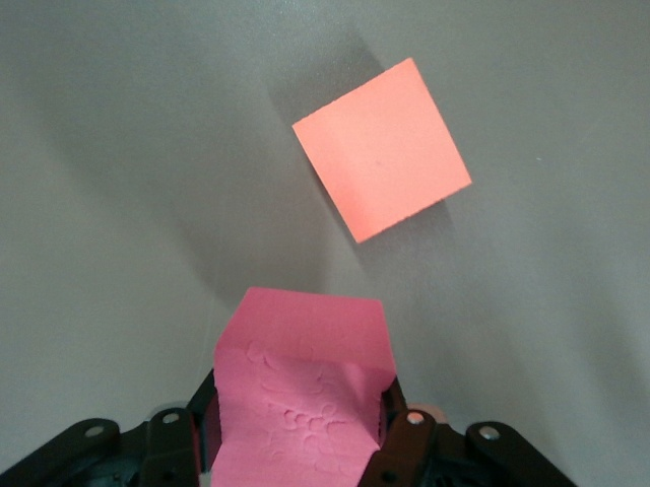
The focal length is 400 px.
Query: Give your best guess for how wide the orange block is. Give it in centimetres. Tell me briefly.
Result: Maybe 5.9cm.
